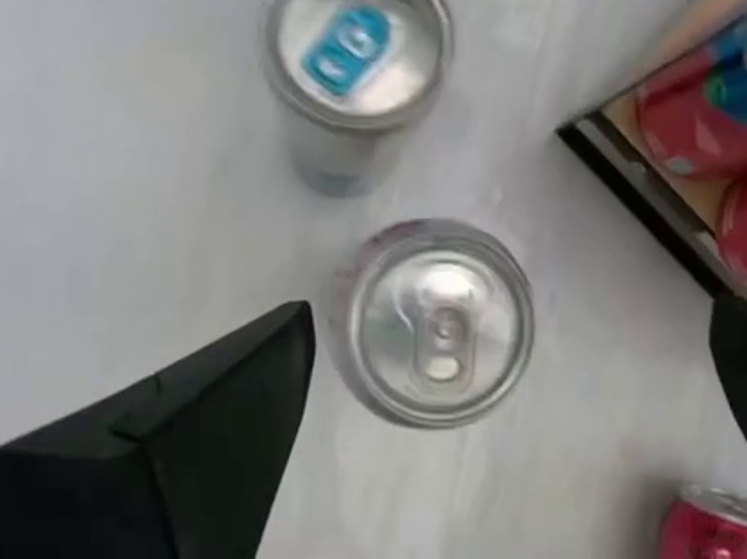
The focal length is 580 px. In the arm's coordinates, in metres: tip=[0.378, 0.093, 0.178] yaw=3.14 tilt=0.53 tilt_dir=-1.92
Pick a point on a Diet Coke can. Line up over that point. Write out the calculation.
Diet Coke can: pixel (437, 323)
Going straight down, the gripper lands at: (460, 332)
Gap right in the image: about -0.006 m
Gap up in the image: about 0.002 m
Image right, in the arm's axes = (cos(yaw), sin(yaw)) = (cos(3.14), sin(3.14)) = (-1.000, 0.002)
Image up, in the arm's axes = (-sin(yaw), cos(yaw)) = (-0.002, -1.000)
Move = gap right * image right + gap up * image up = -0.006 * (-1.000, 0.002) + 0.002 * (-0.002, -1.000) = (0.006, -0.002) m
New position = tip + move = (0.378, 0.093) + (0.006, -0.002) = (0.384, 0.091) m
Length of the move = sqrt(0.006^2 + (-0.002)^2) = 0.006 m
Lined up already (within 0.02 m)? 0.006 < 0.02, so yes
